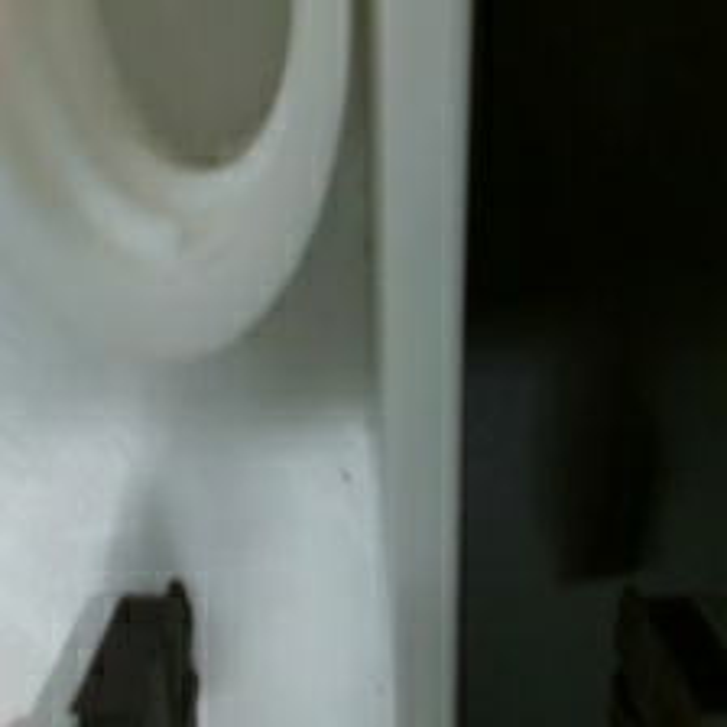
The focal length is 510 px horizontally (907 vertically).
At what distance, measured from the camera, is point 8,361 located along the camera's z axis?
0.281 feet
